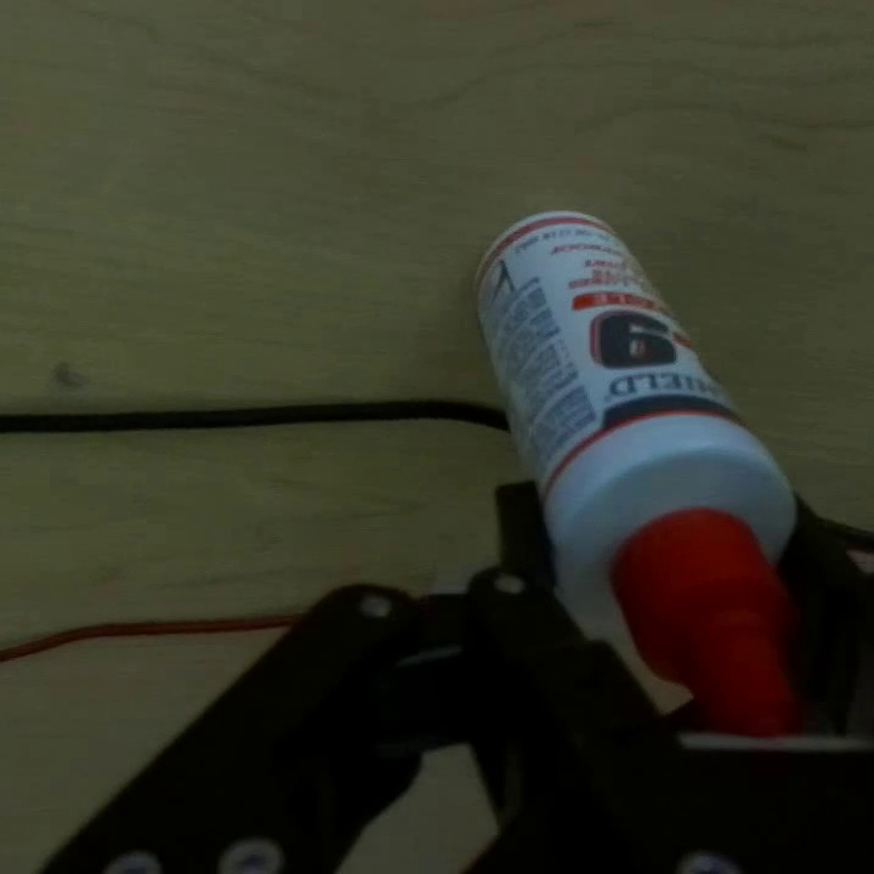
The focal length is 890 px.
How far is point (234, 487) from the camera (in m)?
0.246
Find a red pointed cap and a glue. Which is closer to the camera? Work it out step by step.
Red pointed cap: at (710, 608), depth ≈ 13.4 cm
Glue: at (611, 345), depth ≈ 16.6 cm
Compare the depths: 13.4 < 16.6
Closer to the camera: red pointed cap
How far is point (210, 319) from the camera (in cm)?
21.8
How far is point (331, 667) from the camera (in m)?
0.105
